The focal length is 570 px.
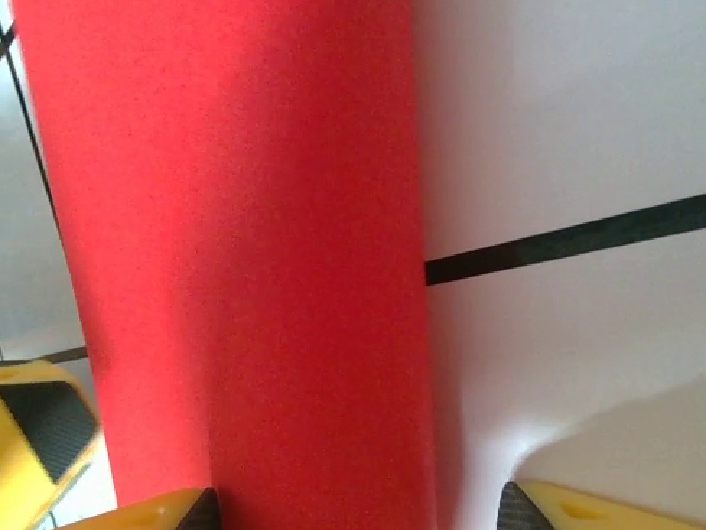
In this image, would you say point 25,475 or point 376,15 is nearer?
point 376,15

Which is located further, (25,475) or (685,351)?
(25,475)

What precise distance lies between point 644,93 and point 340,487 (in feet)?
0.229

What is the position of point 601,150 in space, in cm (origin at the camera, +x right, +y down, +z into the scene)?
(3.2, -1.5, 7.4)

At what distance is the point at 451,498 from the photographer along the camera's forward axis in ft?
0.328

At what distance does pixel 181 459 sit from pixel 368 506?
0.038 metres

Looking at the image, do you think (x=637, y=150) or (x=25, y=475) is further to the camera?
(x=25, y=475)

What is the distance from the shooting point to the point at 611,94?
0.072 meters

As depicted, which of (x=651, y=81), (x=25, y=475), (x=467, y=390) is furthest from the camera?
(x=25, y=475)

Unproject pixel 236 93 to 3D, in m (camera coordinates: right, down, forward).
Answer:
(-0.016, -0.023, 0.079)

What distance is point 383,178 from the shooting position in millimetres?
77

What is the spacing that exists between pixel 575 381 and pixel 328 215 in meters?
0.043

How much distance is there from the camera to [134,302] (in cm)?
9.9

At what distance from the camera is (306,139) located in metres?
0.078

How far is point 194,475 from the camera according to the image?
102 millimetres

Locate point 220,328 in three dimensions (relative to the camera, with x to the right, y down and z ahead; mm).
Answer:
(-21, 10, 89)

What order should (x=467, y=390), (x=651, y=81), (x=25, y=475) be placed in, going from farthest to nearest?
1. (x=25, y=475)
2. (x=467, y=390)
3. (x=651, y=81)

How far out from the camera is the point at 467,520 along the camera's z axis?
9.8cm

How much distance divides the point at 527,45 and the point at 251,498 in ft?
0.267

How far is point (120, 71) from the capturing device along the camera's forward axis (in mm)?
87

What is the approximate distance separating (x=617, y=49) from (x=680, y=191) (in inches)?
0.74

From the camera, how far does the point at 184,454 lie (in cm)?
10.2

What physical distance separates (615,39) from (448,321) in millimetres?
46
